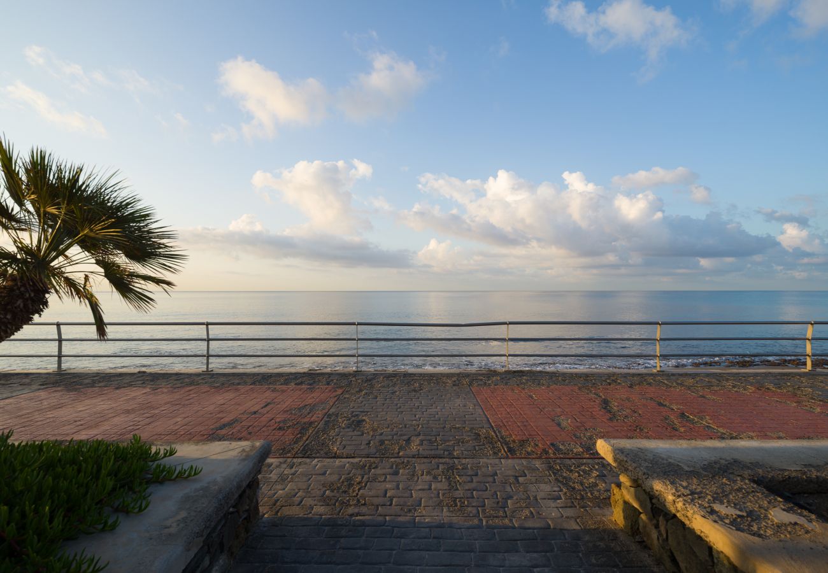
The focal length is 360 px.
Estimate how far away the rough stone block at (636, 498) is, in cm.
260.0
